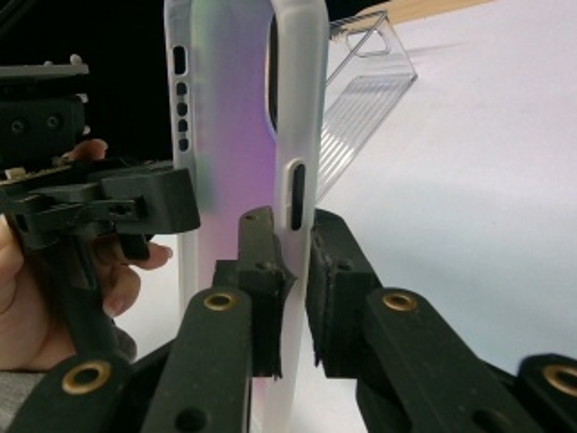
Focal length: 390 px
Which is more close to camera, point <487, 114> or point <17, 134>?
Answer:
Point <17, 134> is closer to the camera.
Camera-wise, point <354, 415> or point <395, 47>, which is closer?
Answer:
The nearer one is point <354, 415>.
What's the camera depth reading for point <402, 71> in centimetres?
Answer:
Depth: 40.1 cm.
how far away is point <146, 197> from the camera in this shot
(in centimetres)
Answer:
15.3 cm from the camera.
How far is point <320, 370> from me, looking through this camera in centimetres?
Answer:
Roughly 25.6 cm from the viewpoint.
